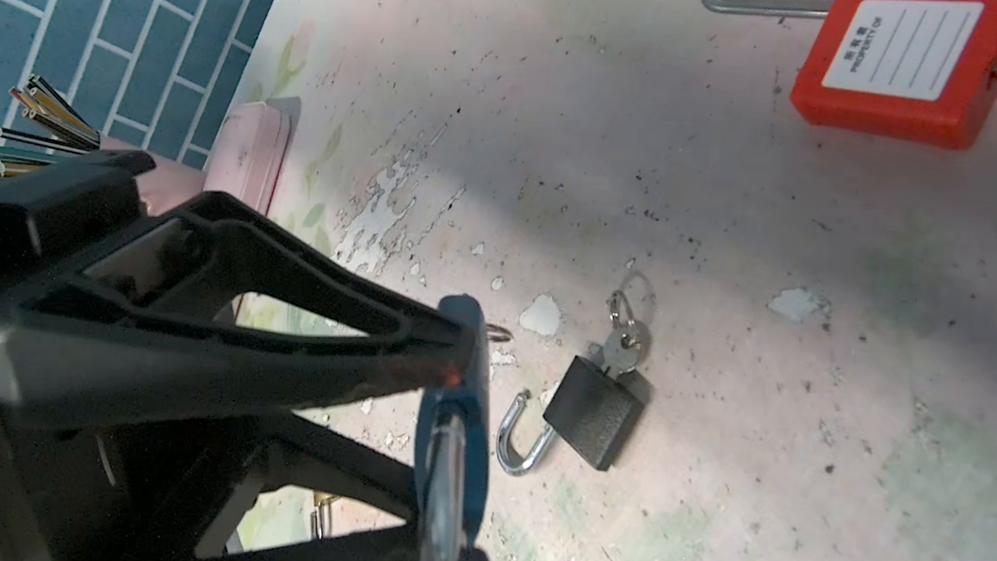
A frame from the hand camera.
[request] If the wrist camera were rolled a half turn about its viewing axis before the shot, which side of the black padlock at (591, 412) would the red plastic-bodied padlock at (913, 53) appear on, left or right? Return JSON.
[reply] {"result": "left"}
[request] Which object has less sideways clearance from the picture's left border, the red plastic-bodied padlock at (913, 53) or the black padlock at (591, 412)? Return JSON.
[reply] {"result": "the black padlock"}
